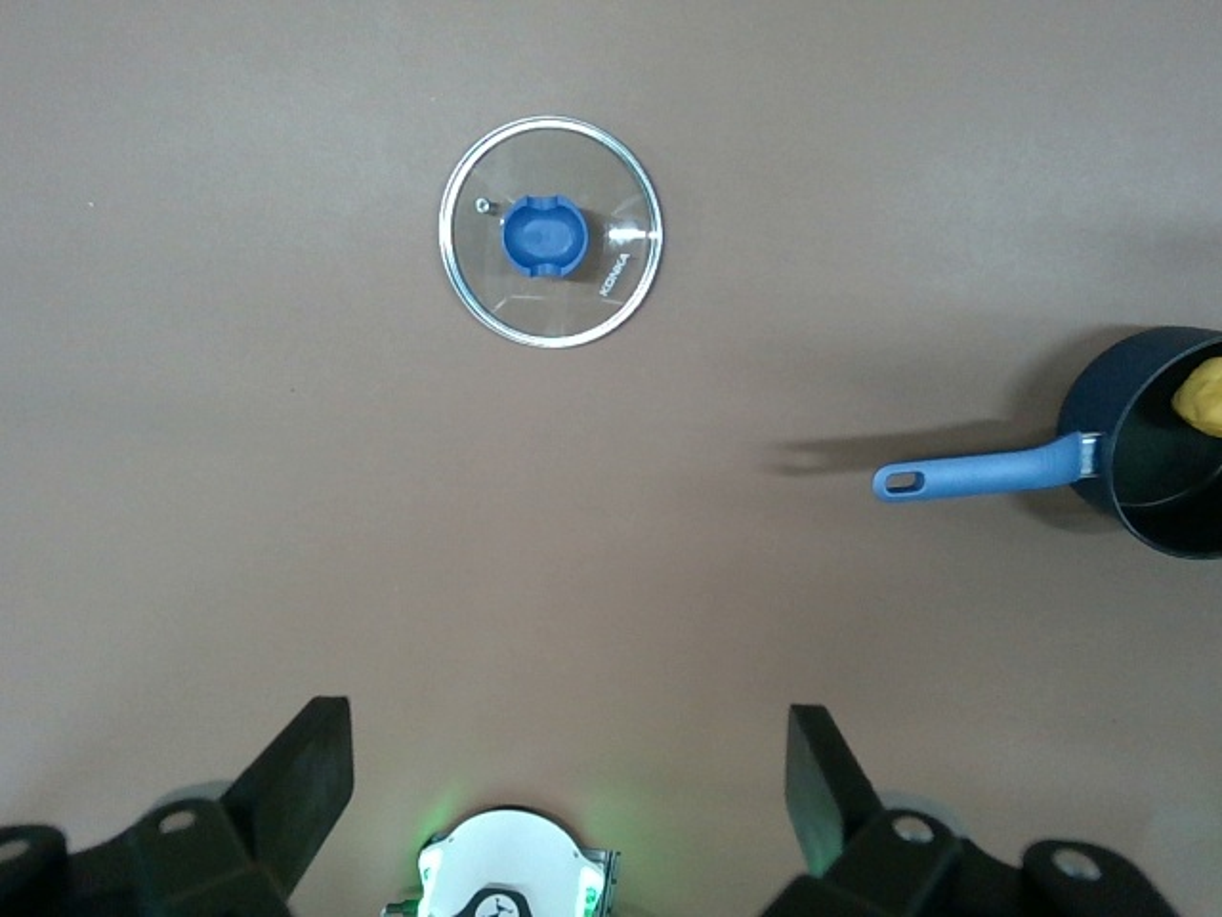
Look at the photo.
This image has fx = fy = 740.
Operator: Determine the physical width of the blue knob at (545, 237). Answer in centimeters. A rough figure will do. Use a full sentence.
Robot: The estimated width of the blue knob at (545, 237) is 6 cm.
